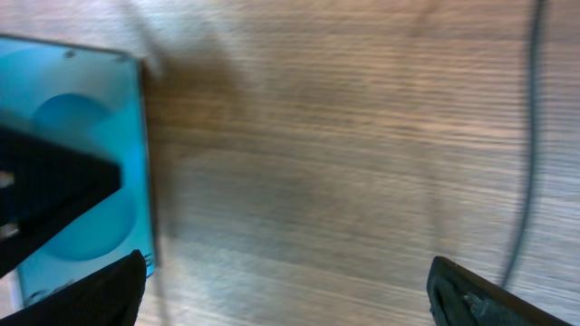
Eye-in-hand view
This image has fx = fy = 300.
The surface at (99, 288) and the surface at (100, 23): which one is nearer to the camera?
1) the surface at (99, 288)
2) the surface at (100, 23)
1
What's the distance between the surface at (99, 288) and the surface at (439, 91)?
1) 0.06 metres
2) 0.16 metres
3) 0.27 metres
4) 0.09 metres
2
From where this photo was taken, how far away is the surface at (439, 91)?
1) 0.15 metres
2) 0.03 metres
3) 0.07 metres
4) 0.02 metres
1
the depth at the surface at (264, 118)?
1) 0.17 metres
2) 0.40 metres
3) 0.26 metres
1
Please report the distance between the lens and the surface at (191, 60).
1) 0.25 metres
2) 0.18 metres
2
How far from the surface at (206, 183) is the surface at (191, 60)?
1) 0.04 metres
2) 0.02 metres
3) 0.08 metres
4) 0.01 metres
3
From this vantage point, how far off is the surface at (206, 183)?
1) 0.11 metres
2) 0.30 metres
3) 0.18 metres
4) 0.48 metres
3
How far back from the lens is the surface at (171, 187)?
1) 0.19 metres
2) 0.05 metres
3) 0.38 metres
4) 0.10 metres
1
